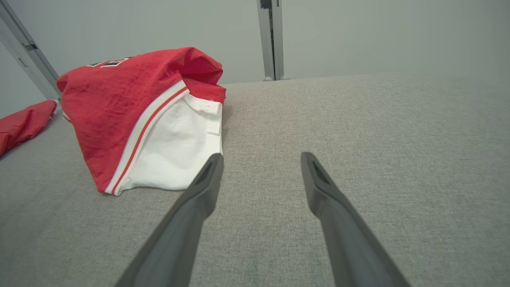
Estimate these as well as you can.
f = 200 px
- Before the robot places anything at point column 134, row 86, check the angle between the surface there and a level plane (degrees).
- Roughly 52 degrees.
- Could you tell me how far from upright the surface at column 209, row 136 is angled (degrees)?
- Roughly 55 degrees.
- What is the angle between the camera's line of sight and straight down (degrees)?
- Roughly 47 degrees.
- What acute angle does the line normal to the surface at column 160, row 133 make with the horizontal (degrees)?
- Roughly 36 degrees.
